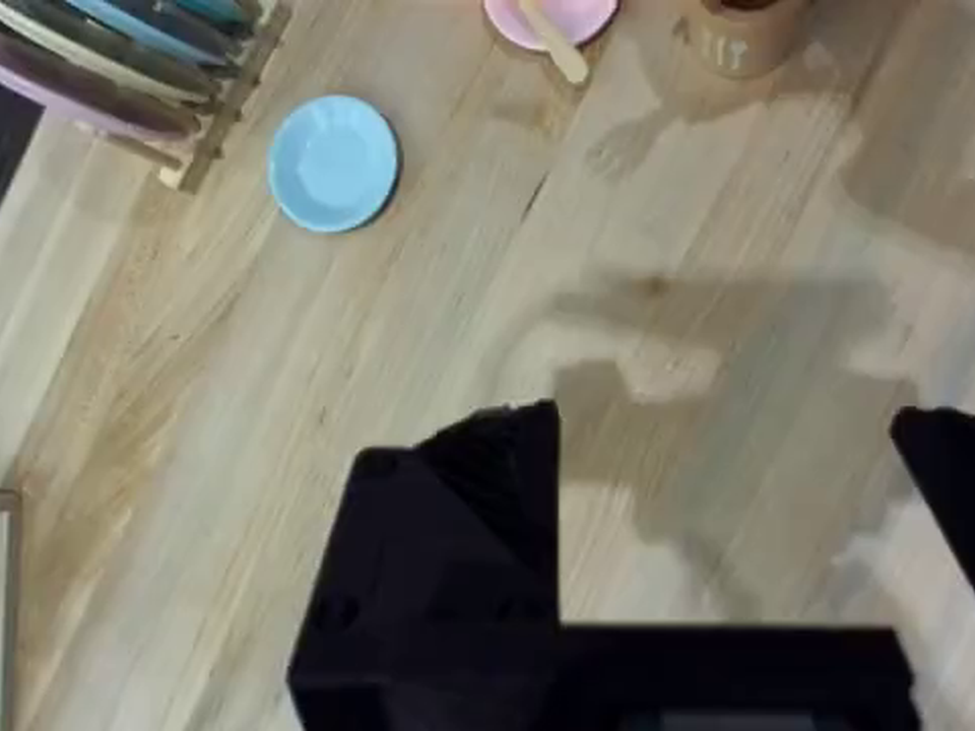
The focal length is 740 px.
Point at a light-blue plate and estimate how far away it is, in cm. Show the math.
Location: (334, 153)
Edges: (334, 96), (334, 230)
Size in the image = 230 - 96 = 134 px
Actual size ~ 7.7 cm
Distance from the camera = focal length * actual size / size in the image = 740 * 7.7 / 134 = 42.5 cm
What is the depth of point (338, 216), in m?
0.43
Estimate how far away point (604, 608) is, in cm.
40.3
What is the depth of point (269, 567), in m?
0.44
